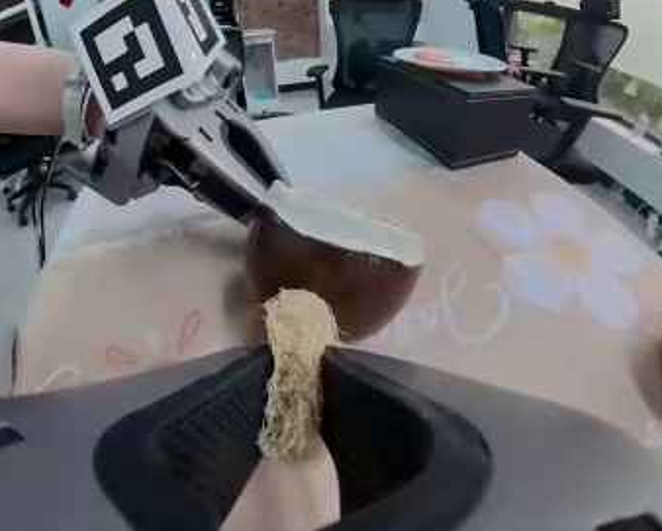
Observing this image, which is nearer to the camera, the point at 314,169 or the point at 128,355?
the point at 128,355

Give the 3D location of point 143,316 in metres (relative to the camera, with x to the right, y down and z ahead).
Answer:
(-0.139, 0.043, 0.201)

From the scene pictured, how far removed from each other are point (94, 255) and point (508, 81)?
20.02 inches

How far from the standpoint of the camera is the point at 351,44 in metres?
1.355

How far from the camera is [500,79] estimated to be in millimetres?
301

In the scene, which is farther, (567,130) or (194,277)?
(567,130)

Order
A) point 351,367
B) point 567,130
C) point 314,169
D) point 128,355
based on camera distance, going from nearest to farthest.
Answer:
point 351,367
point 128,355
point 314,169
point 567,130

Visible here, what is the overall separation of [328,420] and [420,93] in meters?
0.369

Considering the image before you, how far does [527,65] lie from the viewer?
1.550m

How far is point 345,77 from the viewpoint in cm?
148.3

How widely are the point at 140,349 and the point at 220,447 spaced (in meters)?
0.143

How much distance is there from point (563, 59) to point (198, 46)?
2.383m

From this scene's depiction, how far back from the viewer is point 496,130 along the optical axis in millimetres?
310

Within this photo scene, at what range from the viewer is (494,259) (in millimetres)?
242

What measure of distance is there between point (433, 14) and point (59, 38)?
11.669ft

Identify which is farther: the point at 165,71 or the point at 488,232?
the point at 488,232

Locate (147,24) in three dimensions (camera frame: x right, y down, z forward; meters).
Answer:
(-0.091, -0.117, 0.099)

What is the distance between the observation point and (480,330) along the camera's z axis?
0.200m

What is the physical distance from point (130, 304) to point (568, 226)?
0.414m

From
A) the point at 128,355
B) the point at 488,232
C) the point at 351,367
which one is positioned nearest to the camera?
the point at 351,367

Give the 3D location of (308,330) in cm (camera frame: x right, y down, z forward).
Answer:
(-0.8, 2.4, 11.0)

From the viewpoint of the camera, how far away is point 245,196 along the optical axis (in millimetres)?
187

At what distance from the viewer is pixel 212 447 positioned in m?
0.076
